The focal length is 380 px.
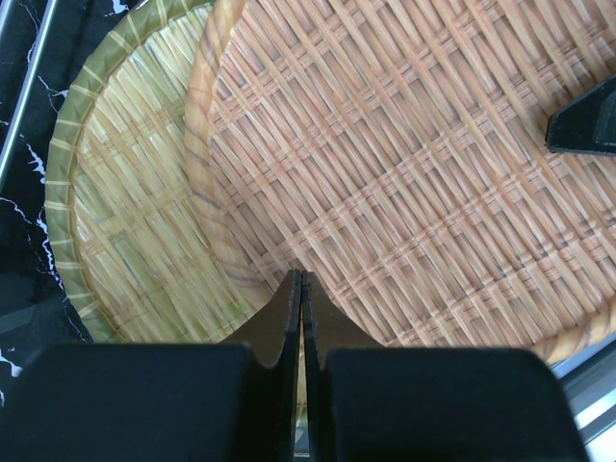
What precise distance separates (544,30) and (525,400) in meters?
0.148

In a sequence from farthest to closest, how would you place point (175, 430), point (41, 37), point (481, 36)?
point (41, 37) → point (481, 36) → point (175, 430)

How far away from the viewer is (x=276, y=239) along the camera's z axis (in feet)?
0.486

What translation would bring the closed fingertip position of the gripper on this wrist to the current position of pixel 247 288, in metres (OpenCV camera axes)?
(-0.023, 0.002, 0.002)

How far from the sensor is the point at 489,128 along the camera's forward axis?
0.457 ft

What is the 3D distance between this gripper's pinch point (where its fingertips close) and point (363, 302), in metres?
0.025

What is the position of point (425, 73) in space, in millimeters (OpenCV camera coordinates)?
(44, -60, 140)

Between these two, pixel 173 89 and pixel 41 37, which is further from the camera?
pixel 41 37

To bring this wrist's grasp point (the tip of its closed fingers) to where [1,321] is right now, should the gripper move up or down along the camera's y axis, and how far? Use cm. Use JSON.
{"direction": "down", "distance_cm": 2.4}

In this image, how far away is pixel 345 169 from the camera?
0.147 metres

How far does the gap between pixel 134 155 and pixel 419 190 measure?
110 millimetres

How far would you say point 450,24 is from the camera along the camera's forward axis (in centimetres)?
13.7

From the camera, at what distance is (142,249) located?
0.149m

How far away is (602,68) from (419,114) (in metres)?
0.062

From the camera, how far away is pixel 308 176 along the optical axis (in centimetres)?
14.6

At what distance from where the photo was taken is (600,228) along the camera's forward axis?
139 mm

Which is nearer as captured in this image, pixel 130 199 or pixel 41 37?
pixel 130 199

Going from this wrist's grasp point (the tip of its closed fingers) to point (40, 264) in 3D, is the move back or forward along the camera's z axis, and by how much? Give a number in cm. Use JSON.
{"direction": "forward", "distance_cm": 3.5}

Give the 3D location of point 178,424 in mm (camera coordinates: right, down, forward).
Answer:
(-12, 18, 35)

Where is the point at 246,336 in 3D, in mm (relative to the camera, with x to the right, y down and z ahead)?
(-14, 22, 83)

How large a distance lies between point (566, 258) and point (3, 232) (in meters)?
0.252

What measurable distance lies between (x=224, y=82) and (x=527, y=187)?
121 mm

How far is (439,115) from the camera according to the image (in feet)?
0.465

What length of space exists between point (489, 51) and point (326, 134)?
66 millimetres

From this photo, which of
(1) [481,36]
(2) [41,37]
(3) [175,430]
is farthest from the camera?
(2) [41,37]

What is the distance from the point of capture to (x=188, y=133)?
0.142m
